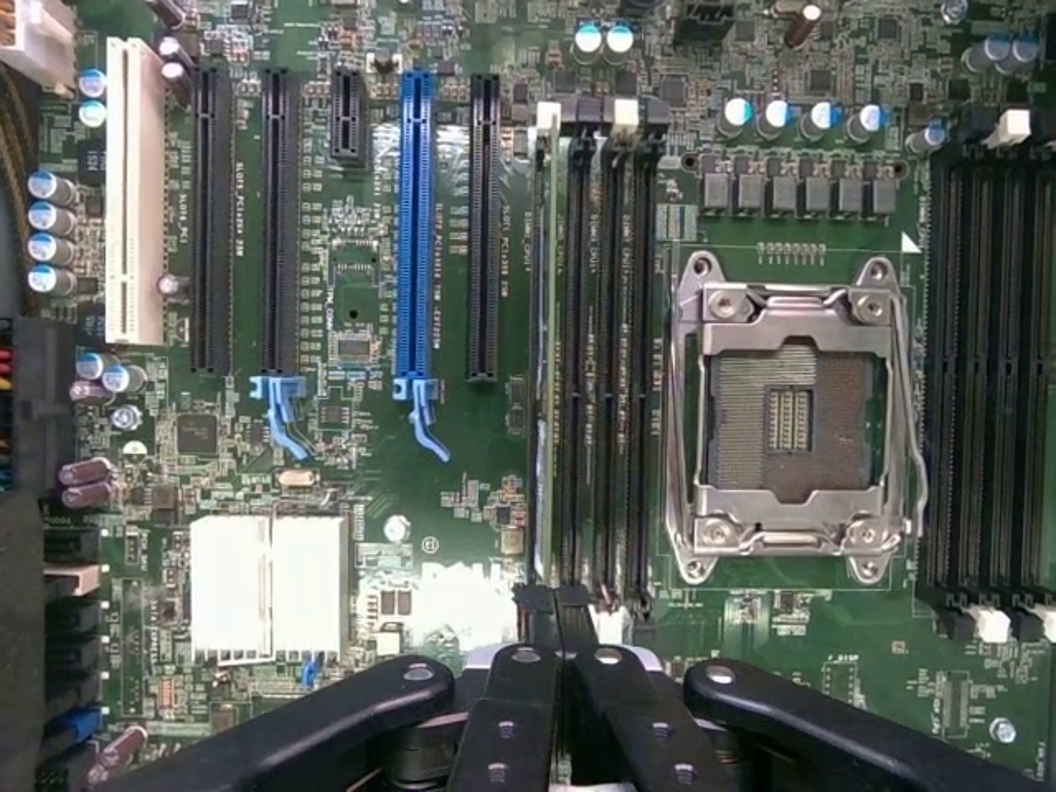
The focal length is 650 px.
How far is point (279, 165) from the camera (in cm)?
19.5
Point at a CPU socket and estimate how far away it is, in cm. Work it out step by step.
Position in the image: (797, 461)
Endpoints: (795, 554), (797, 285)
Span in the image = √((797 - 795)² + (554 - 285)²) = 269 px
True span ≈ 8.3 cm
Depth = focal length · true span / span in the image = 650 · 8.3 / 269 = 20.1 cm
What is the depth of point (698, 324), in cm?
19.9
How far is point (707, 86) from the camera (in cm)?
20.1
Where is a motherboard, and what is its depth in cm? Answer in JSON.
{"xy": [456, 301], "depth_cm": 20.0}
